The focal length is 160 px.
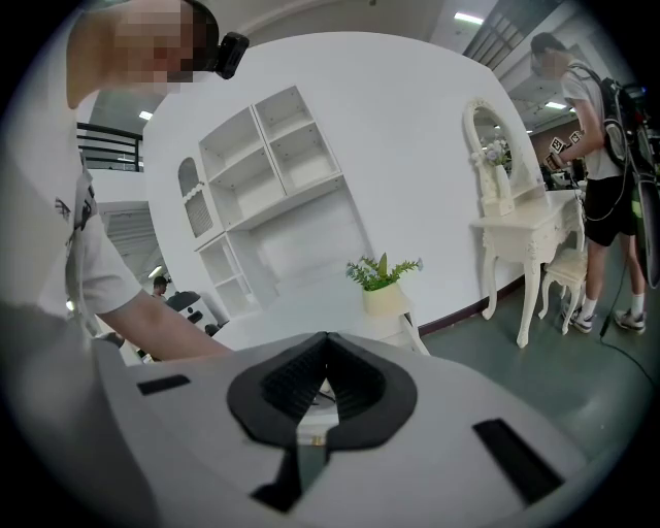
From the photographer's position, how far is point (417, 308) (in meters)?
1.041

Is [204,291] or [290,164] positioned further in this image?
[204,291]

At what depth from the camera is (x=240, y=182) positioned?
0.905 metres

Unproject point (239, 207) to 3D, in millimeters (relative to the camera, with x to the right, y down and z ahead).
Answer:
(-623, -352, 972)

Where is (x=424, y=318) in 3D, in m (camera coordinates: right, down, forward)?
(0.741, 0.467, 1.058)

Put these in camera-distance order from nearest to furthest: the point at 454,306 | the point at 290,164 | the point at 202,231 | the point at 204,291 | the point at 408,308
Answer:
the point at 408,308
the point at 202,231
the point at 290,164
the point at 454,306
the point at 204,291

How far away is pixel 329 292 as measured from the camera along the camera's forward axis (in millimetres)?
765

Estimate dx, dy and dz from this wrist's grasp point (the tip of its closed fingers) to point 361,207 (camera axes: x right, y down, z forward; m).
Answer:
(0.159, -0.291, 0.598)

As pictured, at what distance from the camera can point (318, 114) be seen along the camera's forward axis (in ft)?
2.074

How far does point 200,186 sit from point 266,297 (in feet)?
2.607

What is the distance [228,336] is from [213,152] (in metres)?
1.185

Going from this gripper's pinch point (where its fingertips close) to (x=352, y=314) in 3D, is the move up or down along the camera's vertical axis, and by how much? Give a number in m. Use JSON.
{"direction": "down", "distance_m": 0.133}

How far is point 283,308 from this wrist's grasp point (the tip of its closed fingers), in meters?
0.757

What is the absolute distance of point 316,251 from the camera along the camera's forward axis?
1.030 m

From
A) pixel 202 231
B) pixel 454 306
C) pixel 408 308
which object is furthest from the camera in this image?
pixel 454 306

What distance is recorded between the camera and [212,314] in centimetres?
133.4

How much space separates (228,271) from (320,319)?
0.852 metres

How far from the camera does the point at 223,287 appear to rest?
3.023 feet

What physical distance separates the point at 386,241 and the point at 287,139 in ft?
2.698

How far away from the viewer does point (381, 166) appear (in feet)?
2.742

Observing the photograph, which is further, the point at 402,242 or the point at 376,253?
the point at 402,242

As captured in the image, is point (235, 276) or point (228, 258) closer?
point (235, 276)

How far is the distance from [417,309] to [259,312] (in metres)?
1.095

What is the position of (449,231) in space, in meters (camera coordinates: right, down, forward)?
(0.800, -0.179, 0.881)

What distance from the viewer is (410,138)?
2.528 feet

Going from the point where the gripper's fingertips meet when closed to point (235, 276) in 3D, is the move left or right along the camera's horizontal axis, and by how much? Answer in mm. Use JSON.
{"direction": "left", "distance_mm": 541}

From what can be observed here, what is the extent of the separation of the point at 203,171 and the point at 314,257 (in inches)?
34.58
